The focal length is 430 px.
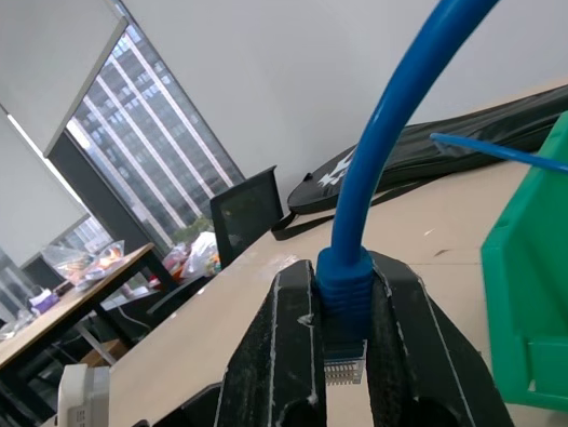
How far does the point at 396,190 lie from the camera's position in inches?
21.08

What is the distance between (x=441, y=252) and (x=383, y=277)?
0.947ft

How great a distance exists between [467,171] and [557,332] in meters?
0.320

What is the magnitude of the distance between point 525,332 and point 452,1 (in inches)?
5.76

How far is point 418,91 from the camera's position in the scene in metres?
0.062

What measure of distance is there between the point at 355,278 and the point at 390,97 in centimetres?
3.3

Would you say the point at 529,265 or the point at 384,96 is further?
the point at 529,265

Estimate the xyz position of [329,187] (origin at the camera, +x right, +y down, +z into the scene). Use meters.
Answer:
(0.071, -0.040, 0.659)

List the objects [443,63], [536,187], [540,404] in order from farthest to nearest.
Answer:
[536,187] > [540,404] > [443,63]

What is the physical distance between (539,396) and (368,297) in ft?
0.370

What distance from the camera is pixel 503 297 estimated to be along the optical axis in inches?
6.50

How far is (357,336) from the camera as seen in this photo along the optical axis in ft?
0.275

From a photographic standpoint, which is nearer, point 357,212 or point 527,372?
point 357,212

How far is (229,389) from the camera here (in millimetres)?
62

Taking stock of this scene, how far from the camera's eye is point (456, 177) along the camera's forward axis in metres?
0.471

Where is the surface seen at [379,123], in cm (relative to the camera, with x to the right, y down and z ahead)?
(1.5, -1.4, 6.5)

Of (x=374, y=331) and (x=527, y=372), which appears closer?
(x=374, y=331)

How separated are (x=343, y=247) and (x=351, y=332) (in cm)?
1.8

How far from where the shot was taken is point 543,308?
172 millimetres

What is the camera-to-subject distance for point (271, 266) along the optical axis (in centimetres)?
61.7

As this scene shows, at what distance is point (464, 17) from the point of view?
0.187 ft

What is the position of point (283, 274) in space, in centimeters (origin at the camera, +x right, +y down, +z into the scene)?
(0.0, 1.2, 8.5)

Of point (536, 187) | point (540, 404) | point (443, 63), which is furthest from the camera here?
point (536, 187)
